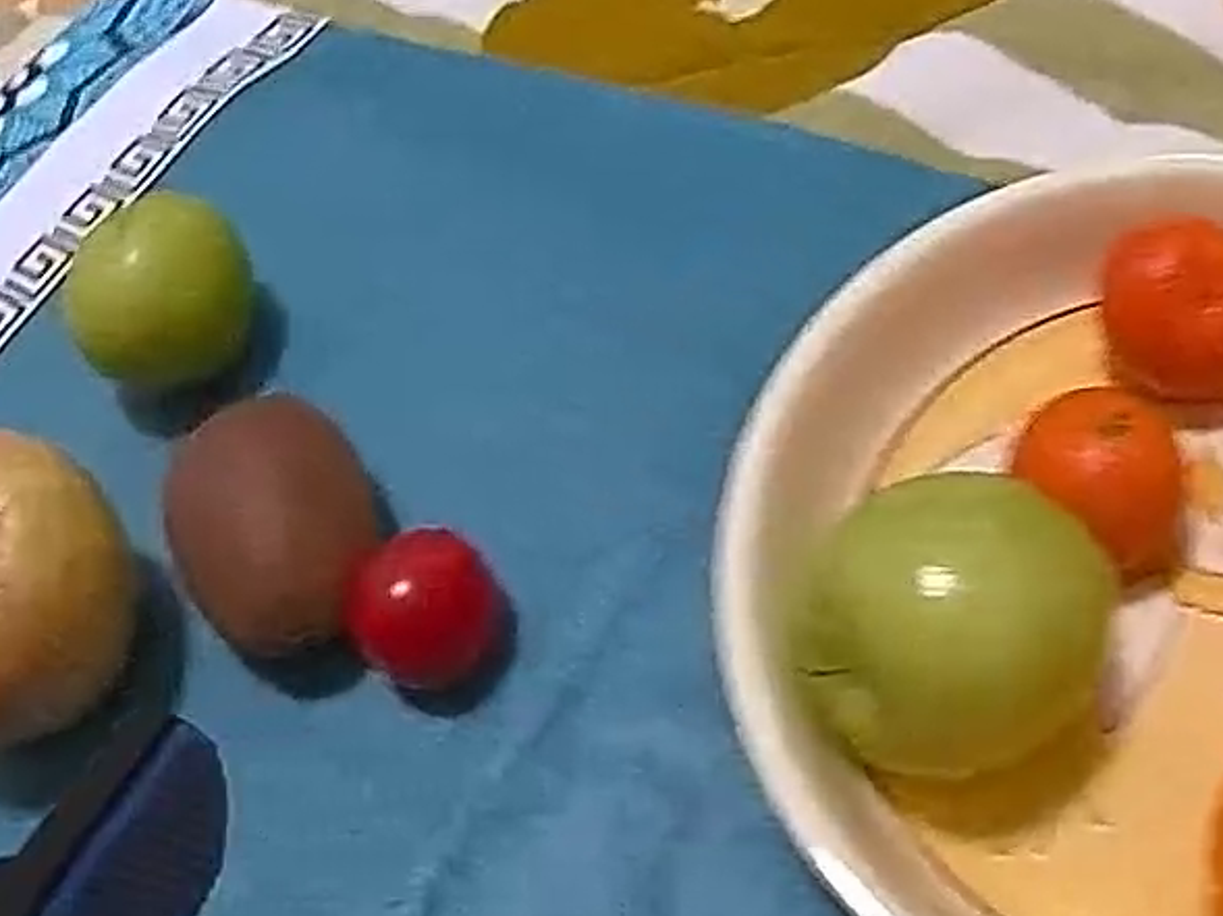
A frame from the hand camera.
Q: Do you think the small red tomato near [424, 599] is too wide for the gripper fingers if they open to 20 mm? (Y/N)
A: Y.
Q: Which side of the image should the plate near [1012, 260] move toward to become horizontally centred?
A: Left.
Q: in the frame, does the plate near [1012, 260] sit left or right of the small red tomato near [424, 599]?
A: Right.
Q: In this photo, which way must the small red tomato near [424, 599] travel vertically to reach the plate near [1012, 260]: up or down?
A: Up.
